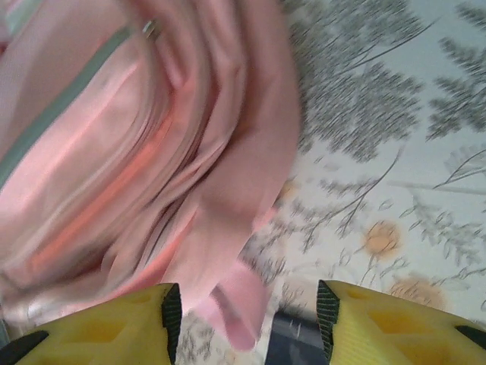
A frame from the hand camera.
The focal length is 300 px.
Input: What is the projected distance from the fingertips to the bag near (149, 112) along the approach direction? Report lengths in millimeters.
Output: Around 100 millimeters
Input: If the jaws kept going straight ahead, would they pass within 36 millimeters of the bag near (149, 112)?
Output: Nope
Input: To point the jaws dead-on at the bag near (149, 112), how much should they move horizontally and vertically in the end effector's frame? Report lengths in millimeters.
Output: Left 55 millimeters; up 37 millimeters
